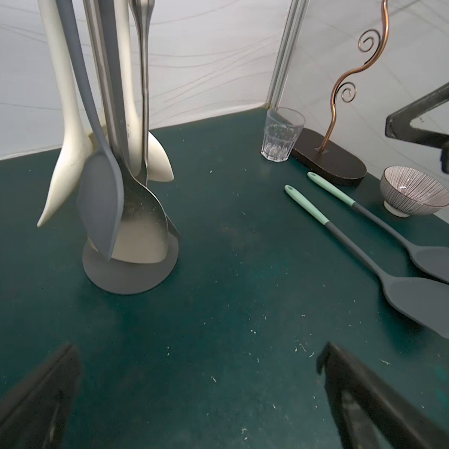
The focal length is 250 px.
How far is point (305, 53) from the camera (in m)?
0.675
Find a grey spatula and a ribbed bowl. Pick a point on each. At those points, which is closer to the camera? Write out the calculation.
Grey spatula: pixel (438, 304), depth ≈ 32.5 cm
Ribbed bowl: pixel (426, 200), depth ≈ 46.6 cm
Compare the depths: 32.5 < 46.6
Closer to the camera: grey spatula
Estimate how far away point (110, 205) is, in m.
0.232
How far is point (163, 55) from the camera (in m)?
0.552
